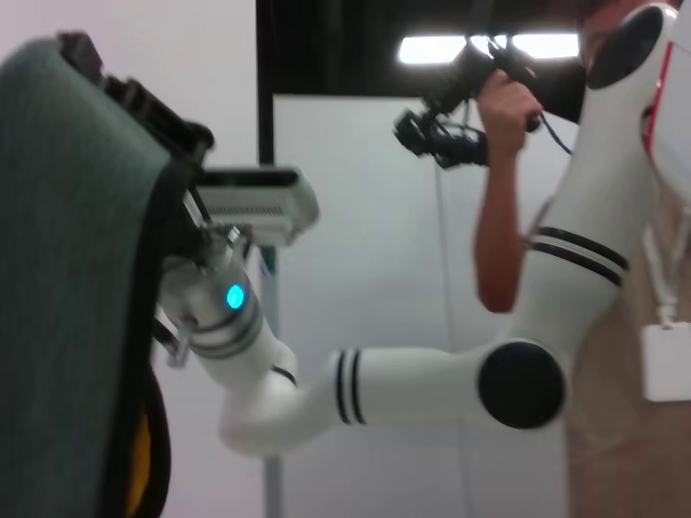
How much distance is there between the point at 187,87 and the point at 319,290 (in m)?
0.61

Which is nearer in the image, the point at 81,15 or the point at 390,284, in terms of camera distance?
the point at 81,15

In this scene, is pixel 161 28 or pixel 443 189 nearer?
pixel 161 28

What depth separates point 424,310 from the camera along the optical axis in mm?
1512

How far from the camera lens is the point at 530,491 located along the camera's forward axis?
1.45 meters

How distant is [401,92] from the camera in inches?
140.61

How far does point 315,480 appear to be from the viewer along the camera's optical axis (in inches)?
54.81

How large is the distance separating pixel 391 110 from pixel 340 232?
34.5 cm

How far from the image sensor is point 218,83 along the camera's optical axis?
1031 millimetres

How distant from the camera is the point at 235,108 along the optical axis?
3.356 feet

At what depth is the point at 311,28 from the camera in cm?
361.3

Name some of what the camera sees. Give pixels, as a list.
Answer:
- towel (65,303)
- person (507,216)

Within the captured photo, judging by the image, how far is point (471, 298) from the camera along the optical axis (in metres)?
1.54

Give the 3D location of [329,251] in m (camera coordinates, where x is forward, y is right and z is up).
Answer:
(1.517, -0.020, 0.024)

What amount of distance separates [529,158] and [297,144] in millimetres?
569

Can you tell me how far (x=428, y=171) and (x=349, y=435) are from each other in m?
0.66

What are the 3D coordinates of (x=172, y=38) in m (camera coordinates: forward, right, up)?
(1.038, -0.260, 0.351)

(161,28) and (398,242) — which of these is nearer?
(161,28)
